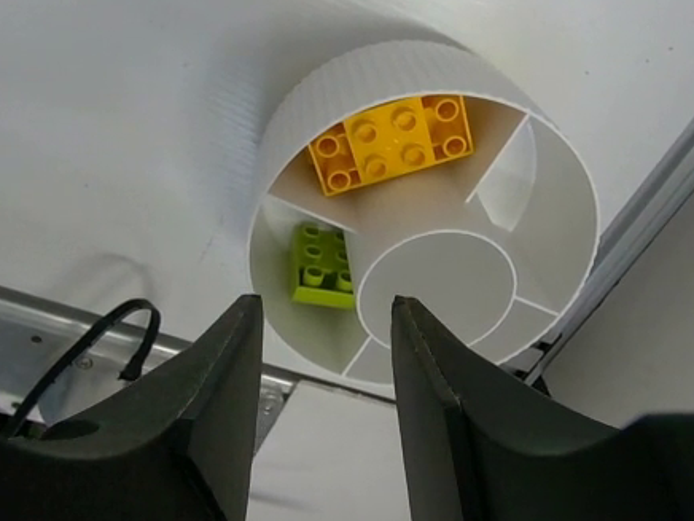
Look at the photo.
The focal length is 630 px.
The side-to-side move that centers the gripper on the green brick is 0.4 centimeters to the left.
Only counting the approach direction, the green brick is forward of the fingertip plane by 9.3 centimeters.
